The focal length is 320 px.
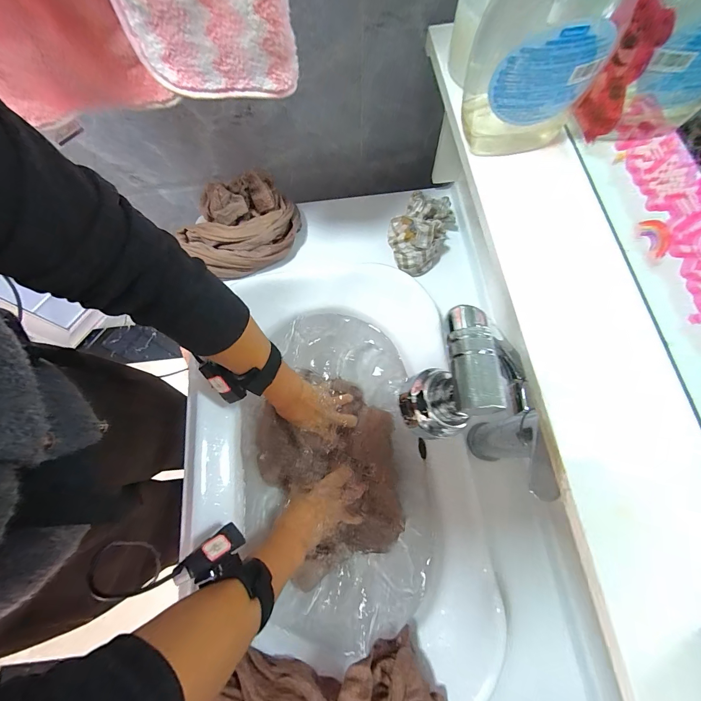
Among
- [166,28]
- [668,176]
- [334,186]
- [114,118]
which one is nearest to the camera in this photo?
[668,176]

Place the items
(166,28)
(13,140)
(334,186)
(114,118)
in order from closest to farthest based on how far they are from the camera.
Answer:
(13,140) → (166,28) → (114,118) → (334,186)

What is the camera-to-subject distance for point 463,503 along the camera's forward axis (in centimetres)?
42.3

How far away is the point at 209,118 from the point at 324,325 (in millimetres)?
345

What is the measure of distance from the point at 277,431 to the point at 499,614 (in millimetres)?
347

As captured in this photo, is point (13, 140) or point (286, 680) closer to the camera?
point (13, 140)

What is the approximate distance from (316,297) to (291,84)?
0.272m

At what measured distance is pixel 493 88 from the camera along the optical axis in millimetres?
259

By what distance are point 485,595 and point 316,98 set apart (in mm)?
714

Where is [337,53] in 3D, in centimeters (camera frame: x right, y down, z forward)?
(-1.9, -40.4, 44.5)

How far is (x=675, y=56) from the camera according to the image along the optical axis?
24.5 cm

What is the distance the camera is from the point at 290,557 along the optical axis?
395 millimetres

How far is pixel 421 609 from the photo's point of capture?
15.46 inches

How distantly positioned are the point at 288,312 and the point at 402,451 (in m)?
0.279

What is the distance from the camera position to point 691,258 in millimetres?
218

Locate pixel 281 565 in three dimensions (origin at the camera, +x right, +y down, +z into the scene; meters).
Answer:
(-0.084, 0.262, 0.386)

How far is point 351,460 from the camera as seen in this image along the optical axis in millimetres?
472

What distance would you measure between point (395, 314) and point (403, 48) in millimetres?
362

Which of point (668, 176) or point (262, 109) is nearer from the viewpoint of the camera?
point (668, 176)

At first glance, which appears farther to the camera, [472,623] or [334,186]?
[334,186]

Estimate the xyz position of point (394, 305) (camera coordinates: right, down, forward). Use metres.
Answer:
(0.067, -0.068, 0.498)

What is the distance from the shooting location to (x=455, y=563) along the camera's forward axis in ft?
1.334

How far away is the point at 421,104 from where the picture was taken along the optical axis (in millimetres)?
523
